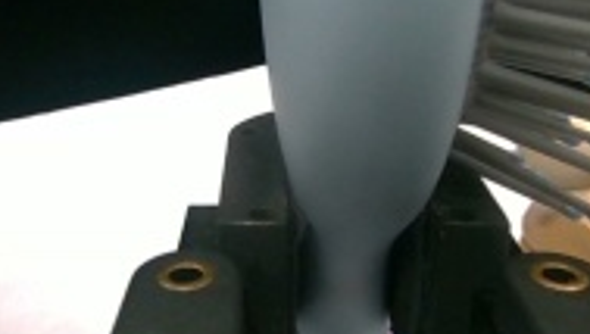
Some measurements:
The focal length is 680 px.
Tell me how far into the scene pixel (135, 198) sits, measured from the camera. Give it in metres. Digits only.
0.344
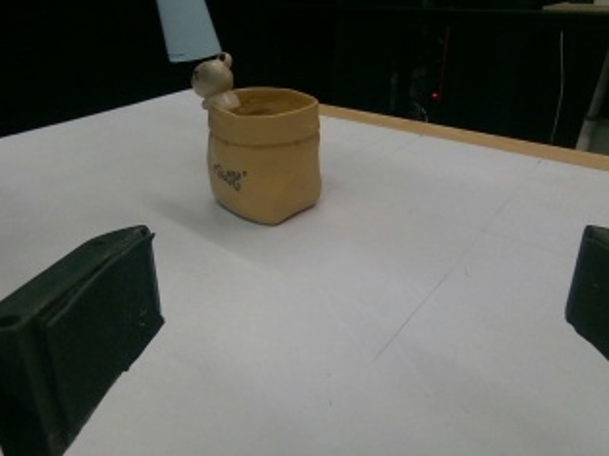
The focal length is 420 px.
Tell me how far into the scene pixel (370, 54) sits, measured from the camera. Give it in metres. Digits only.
1.453
